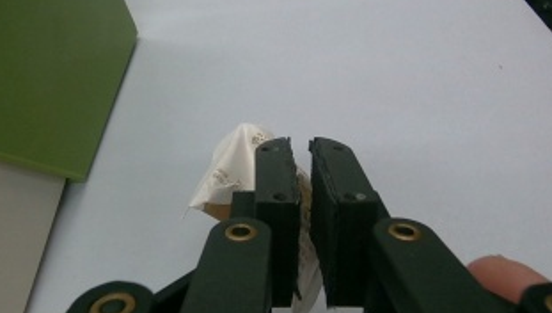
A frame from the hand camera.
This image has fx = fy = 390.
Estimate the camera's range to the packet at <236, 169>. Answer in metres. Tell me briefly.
Seen from the camera, the packet at <236, 169> lies at a depth of 0.095 m.
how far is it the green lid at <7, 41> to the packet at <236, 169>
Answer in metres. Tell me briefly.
The Euclidean distance from the green lid at <7, 41> to the packet at <236, 169> measures 0.109 m.
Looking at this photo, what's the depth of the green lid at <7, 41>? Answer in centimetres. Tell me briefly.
The distance from the camera to the green lid at <7, 41> is 13.9 cm.
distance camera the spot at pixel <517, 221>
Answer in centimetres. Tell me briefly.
The distance from the camera to the spot at pixel <517, 221> is 15.5 cm.
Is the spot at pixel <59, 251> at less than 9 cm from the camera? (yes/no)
no
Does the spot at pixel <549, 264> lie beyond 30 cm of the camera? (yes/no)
no
